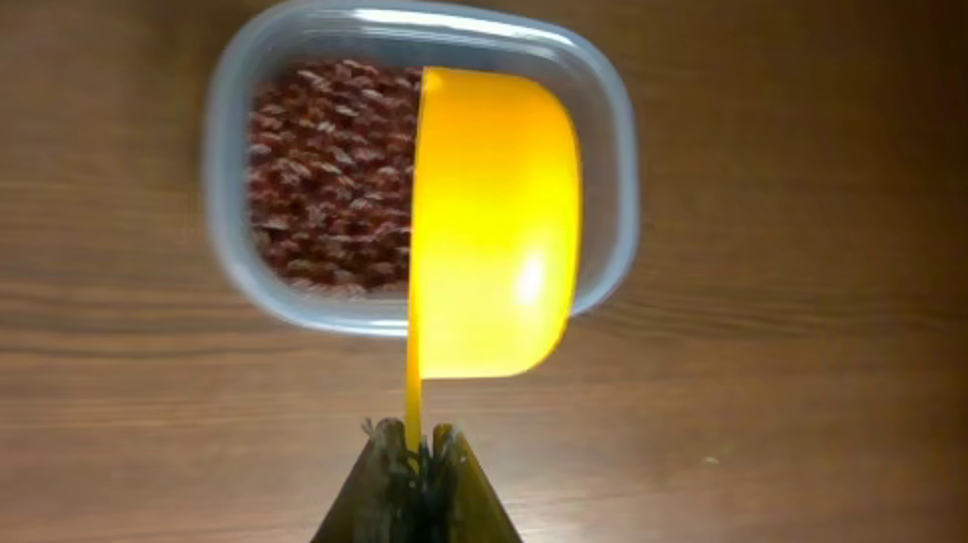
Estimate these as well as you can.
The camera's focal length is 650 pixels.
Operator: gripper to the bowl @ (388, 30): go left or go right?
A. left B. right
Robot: A.
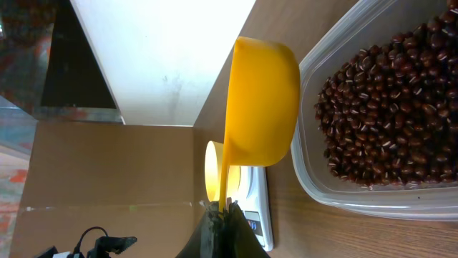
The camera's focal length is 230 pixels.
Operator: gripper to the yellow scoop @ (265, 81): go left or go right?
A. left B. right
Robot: B.
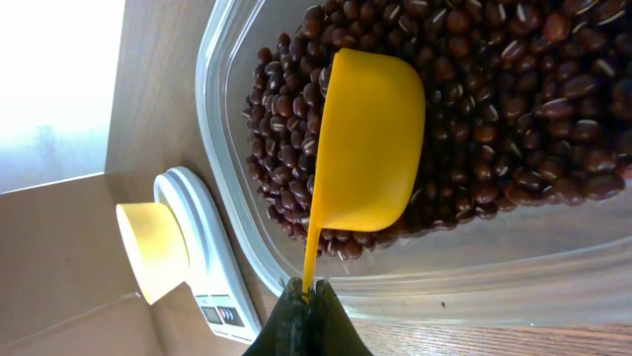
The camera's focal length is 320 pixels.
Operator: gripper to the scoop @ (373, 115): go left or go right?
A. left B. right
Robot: B.
